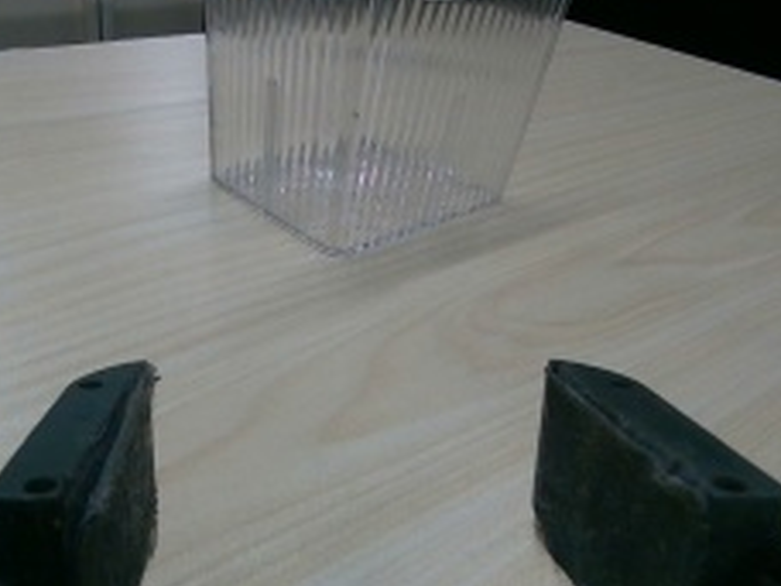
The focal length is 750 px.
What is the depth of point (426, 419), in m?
0.195
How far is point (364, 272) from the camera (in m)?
0.253
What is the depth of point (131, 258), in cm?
24.8
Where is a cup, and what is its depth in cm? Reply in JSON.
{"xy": [378, 94], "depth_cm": 22.4}
